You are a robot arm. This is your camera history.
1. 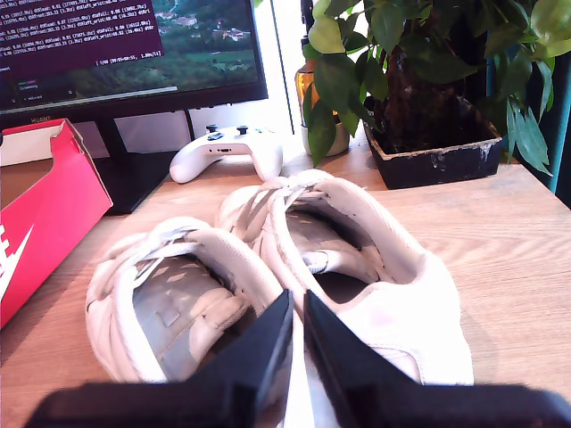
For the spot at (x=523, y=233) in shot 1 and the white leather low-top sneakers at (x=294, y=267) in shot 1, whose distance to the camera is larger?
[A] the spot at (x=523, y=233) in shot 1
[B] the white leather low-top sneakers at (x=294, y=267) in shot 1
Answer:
[A] the spot at (x=523, y=233) in shot 1
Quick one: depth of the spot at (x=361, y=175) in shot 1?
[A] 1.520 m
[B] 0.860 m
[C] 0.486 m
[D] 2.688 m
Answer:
[C] 0.486 m
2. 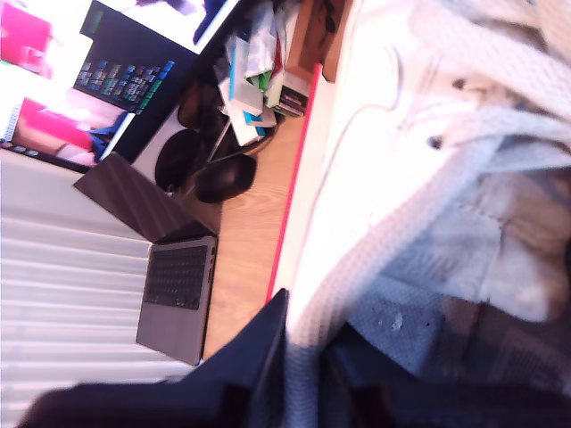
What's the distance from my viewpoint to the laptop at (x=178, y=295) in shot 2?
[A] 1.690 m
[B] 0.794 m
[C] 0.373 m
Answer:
[B] 0.794 m
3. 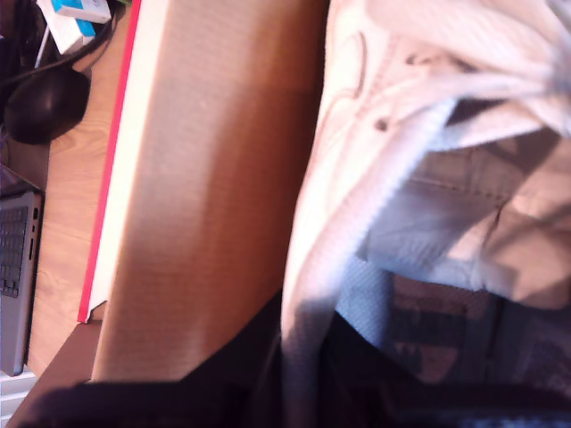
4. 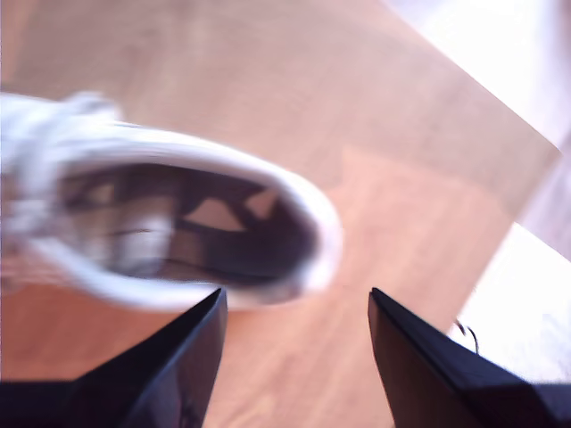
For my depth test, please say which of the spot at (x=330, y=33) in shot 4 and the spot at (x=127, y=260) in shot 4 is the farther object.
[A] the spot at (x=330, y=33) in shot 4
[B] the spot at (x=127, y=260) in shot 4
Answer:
[A] the spot at (x=330, y=33) in shot 4
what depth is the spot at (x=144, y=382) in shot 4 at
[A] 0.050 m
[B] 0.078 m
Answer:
[B] 0.078 m
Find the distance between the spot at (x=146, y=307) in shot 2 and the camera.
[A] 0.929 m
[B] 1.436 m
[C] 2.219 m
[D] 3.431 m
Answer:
[A] 0.929 m
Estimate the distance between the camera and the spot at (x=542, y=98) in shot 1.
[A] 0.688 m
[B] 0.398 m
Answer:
[B] 0.398 m
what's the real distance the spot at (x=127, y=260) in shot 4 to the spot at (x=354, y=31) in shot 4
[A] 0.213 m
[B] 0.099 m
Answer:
[A] 0.213 m
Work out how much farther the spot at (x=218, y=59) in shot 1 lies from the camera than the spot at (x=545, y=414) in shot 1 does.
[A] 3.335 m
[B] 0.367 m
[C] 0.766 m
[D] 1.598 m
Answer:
[B] 0.367 m
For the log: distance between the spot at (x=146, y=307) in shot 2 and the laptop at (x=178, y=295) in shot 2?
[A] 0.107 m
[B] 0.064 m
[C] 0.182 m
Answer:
[C] 0.182 m
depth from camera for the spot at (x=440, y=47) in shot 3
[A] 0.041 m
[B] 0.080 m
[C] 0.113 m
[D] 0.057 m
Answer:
[C] 0.113 m
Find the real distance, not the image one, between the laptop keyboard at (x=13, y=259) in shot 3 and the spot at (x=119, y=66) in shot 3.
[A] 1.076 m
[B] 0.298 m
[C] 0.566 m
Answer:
[B] 0.298 m
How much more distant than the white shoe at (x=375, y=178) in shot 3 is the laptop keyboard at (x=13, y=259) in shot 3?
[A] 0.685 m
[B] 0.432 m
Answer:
[B] 0.432 m
